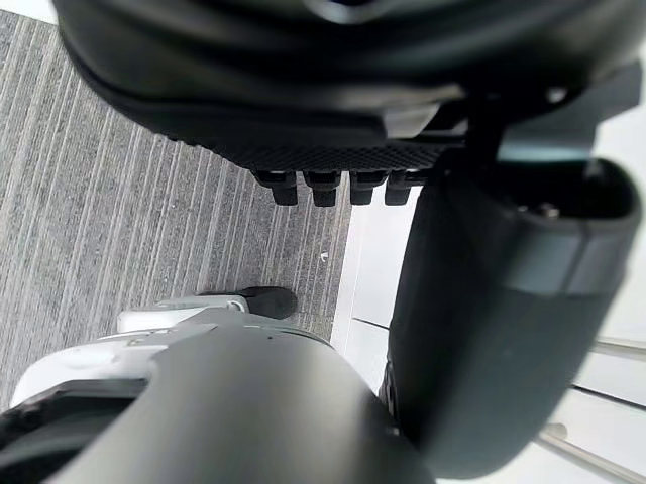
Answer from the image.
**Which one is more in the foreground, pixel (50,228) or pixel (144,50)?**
Pixel (144,50)

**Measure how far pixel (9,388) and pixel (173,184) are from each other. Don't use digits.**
Forty-five centimetres

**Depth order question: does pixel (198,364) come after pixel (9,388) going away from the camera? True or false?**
False

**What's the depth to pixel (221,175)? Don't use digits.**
Sixty-two centimetres

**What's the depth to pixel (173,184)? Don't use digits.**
Fifty-nine centimetres

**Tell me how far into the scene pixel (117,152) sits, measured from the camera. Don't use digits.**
Fifty-six centimetres

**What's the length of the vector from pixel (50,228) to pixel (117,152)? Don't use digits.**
Eighteen centimetres

